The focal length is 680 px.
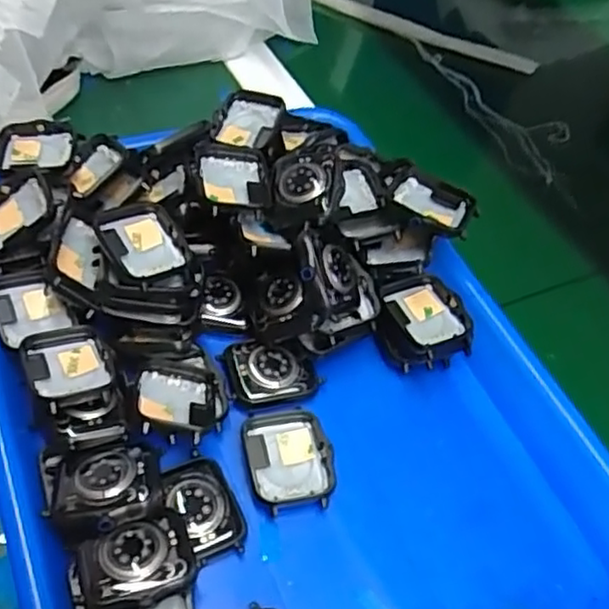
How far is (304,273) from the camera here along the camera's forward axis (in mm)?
314

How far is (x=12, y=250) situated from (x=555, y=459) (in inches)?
10.93

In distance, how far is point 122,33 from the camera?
17.42 inches

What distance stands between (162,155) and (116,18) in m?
0.135

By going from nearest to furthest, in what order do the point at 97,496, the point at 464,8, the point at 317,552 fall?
the point at 97,496 < the point at 317,552 < the point at 464,8

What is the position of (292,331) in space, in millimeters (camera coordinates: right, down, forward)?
(-6, 13, 328)

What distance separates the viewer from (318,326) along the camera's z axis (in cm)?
32.7

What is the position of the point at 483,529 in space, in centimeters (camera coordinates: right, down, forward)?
(7.9, 10.1, 30.8)

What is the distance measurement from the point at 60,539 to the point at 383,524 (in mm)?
139

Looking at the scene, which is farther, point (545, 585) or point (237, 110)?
point (237, 110)

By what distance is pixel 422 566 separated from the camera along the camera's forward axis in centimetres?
29.7

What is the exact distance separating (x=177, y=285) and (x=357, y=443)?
0.375ft

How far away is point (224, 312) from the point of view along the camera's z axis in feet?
1.125

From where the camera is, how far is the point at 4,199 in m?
0.340

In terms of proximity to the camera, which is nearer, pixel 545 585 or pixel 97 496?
pixel 97 496

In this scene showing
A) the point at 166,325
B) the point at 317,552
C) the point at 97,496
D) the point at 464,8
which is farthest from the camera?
the point at 464,8

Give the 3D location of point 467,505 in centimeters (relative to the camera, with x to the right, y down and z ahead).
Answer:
(7.4, 9.2, 31.4)

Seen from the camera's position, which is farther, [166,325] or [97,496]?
[166,325]

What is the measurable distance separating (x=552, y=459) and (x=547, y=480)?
0.010 metres

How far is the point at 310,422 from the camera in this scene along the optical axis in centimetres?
31.6

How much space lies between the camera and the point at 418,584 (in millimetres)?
291

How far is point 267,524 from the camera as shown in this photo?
289 mm

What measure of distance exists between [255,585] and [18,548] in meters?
0.098
